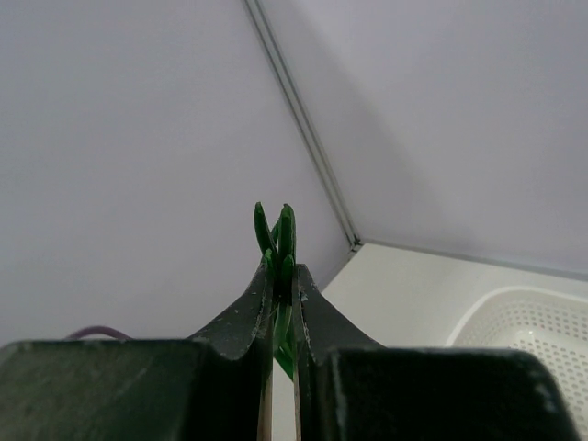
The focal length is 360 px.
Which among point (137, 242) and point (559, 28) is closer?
point (559, 28)

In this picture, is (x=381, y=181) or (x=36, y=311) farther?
(x=381, y=181)

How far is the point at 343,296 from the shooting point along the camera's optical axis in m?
0.869

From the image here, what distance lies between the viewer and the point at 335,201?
39.58 inches

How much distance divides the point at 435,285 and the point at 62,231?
0.731 metres

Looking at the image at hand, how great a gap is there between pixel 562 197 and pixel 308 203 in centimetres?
54.8

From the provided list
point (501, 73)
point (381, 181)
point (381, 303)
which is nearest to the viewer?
point (501, 73)

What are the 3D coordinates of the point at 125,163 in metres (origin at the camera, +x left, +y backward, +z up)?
(0.311, -0.661, 0.112)

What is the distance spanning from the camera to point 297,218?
0.939m

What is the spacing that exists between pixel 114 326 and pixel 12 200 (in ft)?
0.917

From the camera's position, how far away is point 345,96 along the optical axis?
78.1 cm

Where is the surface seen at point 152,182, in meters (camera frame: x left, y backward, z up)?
(0.273, -0.696, 0.080)

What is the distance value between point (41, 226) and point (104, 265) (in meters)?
0.121

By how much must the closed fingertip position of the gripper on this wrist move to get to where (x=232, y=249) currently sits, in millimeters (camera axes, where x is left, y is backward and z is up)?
(136, -677, -39)

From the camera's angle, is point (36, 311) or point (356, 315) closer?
point (36, 311)

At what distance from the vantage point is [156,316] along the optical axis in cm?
72.9

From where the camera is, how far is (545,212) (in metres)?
0.636

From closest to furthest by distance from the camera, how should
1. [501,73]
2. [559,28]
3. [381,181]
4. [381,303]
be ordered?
[559,28] < [501,73] < [381,303] < [381,181]

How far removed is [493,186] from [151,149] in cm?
65.6

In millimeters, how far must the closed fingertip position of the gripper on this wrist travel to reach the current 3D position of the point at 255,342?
74

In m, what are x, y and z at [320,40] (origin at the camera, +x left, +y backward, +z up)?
(-0.055, -0.742, 0.379)

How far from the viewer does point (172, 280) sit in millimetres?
742

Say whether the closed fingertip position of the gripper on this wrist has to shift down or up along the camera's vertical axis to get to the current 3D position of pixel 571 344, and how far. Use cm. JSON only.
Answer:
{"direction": "down", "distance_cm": 16.7}

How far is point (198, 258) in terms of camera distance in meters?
0.775

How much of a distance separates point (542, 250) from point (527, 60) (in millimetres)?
360

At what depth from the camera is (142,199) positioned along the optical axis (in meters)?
0.688

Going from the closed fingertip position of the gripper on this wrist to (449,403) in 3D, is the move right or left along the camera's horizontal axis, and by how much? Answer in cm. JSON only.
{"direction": "right", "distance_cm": 1.7}
